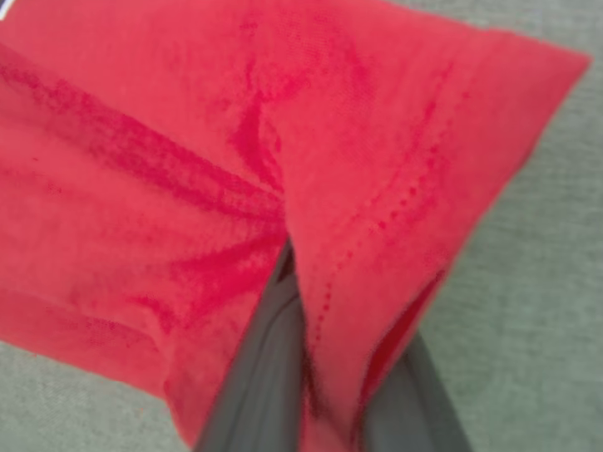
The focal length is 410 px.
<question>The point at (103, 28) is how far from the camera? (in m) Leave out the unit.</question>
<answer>0.111</answer>
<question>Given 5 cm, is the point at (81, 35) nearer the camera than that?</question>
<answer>nope</answer>
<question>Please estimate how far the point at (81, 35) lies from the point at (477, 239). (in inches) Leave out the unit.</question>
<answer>4.8</answer>
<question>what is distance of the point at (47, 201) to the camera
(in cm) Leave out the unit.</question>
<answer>12.9</answer>
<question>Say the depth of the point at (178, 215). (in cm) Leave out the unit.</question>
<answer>12.0</answer>
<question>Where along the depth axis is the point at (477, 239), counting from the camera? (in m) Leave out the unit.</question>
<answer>0.103</answer>
